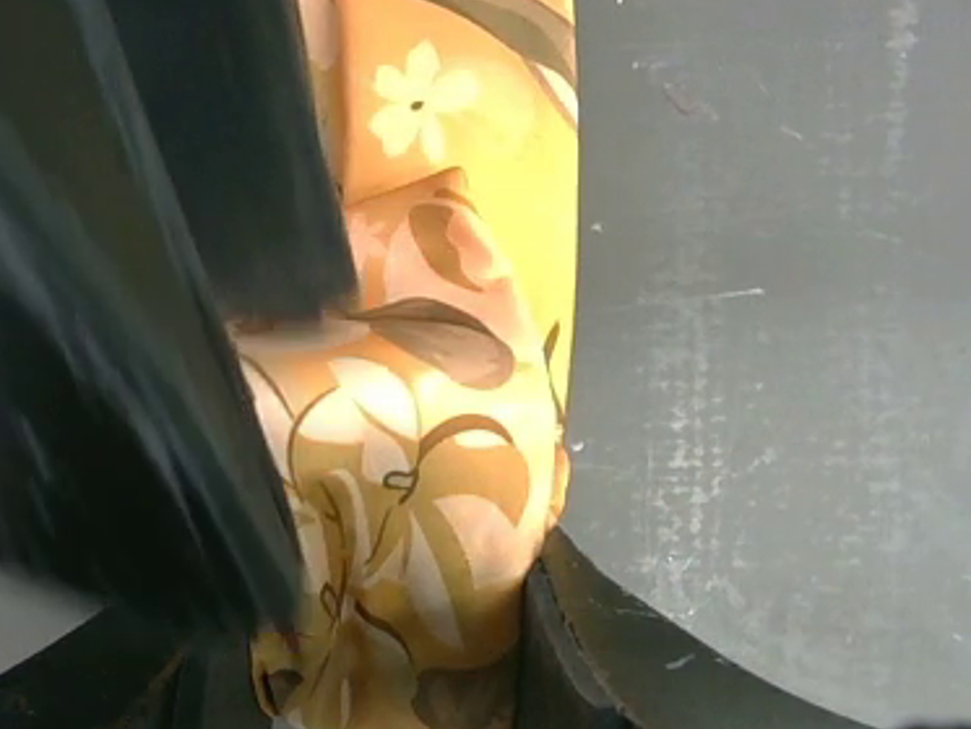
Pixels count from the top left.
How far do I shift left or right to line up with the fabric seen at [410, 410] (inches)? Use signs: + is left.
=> -0.1
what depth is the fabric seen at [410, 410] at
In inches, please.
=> 4.4
